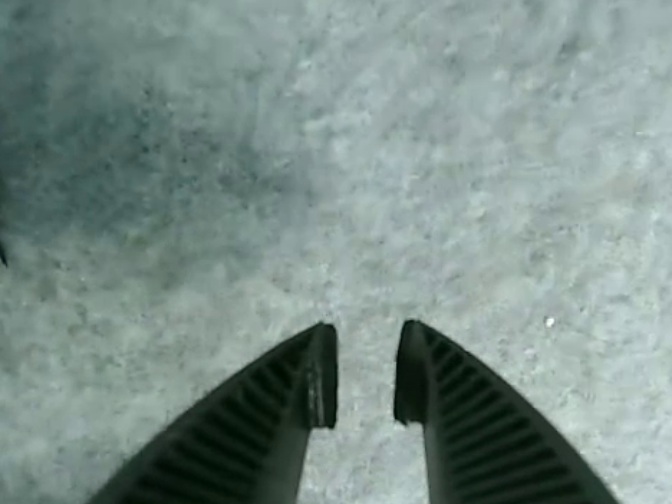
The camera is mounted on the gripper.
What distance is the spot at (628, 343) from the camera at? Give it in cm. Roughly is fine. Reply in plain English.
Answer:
The spot at (628, 343) is at a depth of 17 centimetres.
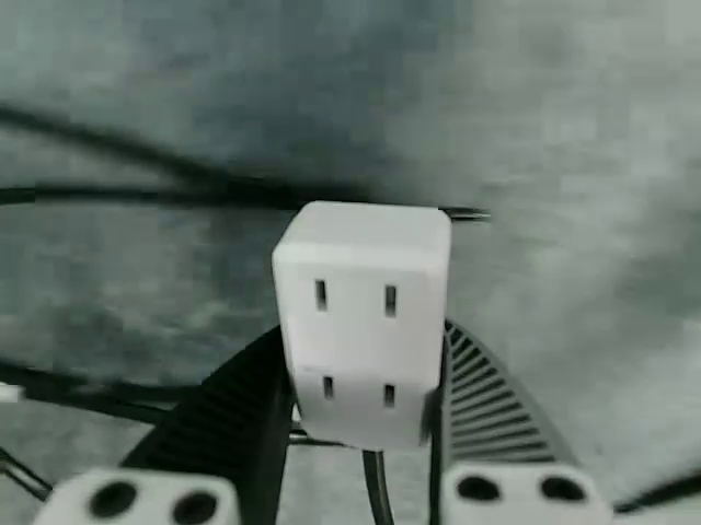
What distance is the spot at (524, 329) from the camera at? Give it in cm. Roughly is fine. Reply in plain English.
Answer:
The spot at (524, 329) is at a depth of 16 centimetres.
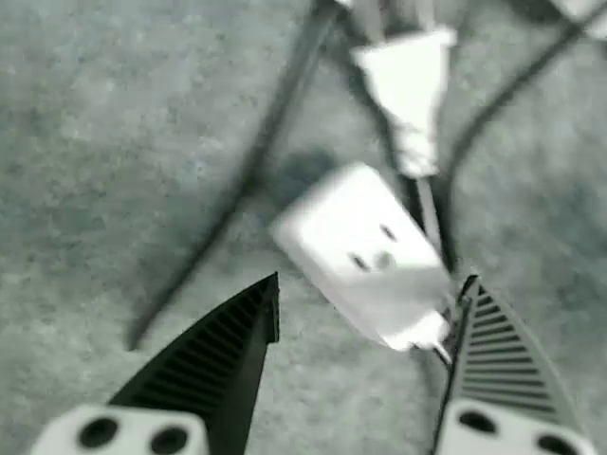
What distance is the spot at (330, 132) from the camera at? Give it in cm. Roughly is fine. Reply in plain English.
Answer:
The spot at (330, 132) is at a depth of 12 centimetres.
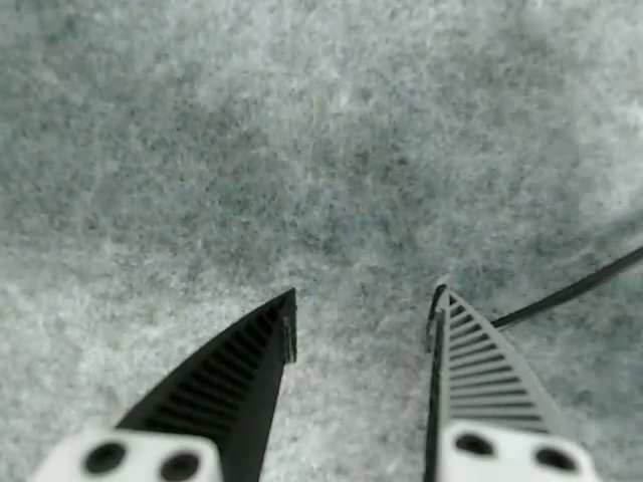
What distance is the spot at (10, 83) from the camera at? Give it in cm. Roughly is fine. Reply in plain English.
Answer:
The spot at (10, 83) is at a depth of 12 centimetres.
